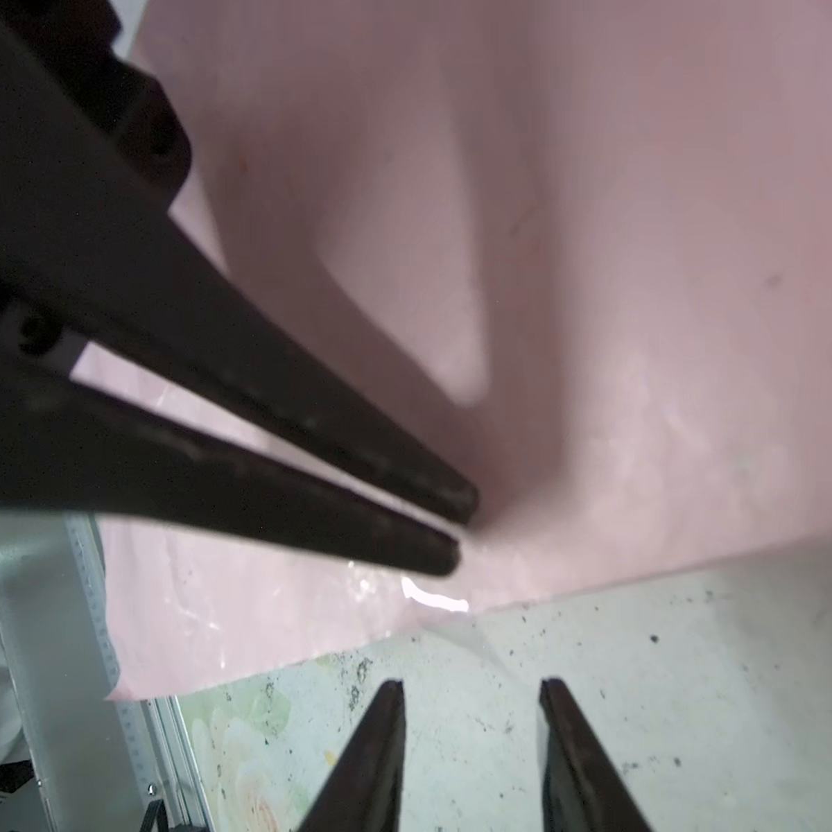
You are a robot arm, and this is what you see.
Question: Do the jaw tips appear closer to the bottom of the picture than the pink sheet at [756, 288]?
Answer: yes

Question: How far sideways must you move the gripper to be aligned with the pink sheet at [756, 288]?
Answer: 2.7 cm right

